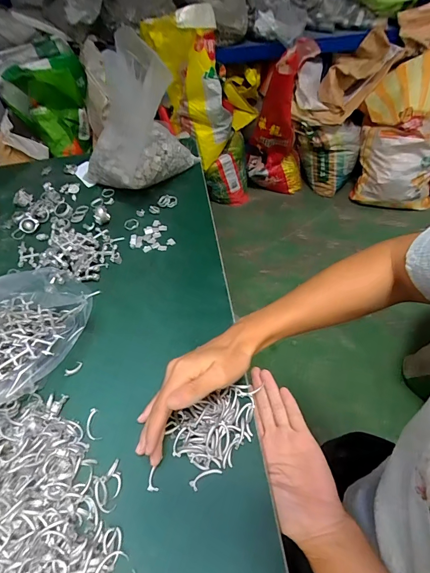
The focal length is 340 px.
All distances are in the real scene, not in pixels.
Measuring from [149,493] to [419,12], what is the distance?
1955 mm

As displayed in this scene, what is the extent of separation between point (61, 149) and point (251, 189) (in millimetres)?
871

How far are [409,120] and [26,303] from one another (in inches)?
63.28

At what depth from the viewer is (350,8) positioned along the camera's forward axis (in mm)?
1449

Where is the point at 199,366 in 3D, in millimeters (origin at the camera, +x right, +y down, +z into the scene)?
(-14, 74, 318)

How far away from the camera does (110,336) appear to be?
41.8 cm

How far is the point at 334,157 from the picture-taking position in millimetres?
1626

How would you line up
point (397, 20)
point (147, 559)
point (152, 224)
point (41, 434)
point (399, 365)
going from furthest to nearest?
point (397, 20) > point (399, 365) > point (152, 224) > point (41, 434) > point (147, 559)

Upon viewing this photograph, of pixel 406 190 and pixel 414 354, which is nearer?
pixel 414 354

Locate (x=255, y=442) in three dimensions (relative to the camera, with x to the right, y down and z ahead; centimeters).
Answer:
(4.0, 15.3, 33.6)

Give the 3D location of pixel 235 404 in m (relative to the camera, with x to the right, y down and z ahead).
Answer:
(0.022, 0.123, 0.356)

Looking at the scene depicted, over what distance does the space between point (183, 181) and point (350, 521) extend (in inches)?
20.05

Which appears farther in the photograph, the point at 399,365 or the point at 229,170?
the point at 229,170

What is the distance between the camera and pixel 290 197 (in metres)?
1.701

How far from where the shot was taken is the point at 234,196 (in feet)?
5.436

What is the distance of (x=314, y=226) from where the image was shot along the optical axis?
1547mm

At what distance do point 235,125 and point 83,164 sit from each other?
1221 millimetres

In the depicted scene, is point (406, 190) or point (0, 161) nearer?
point (0, 161)

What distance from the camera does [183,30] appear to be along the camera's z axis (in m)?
1.148

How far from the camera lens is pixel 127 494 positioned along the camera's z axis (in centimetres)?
31.6

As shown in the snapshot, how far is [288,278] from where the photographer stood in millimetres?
1397

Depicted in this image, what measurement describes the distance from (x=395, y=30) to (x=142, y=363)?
1787mm

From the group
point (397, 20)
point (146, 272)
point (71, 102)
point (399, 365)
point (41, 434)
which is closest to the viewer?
point (41, 434)
